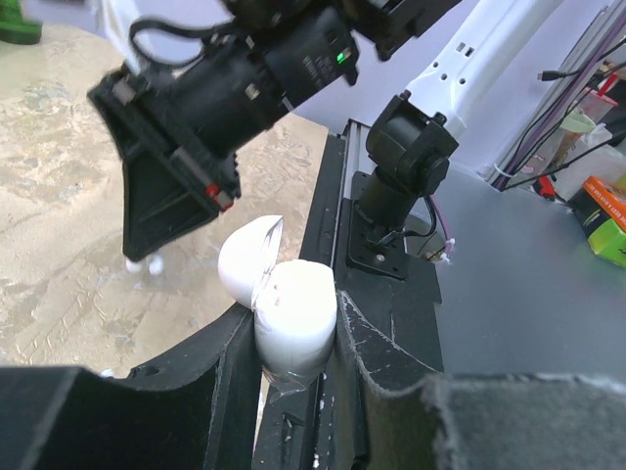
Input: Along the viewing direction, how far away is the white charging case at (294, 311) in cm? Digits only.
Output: 10.4
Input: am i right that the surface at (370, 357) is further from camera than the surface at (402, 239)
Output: Nope.
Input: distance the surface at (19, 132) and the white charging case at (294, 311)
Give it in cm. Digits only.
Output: 43.3
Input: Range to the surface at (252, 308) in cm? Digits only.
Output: 10.8
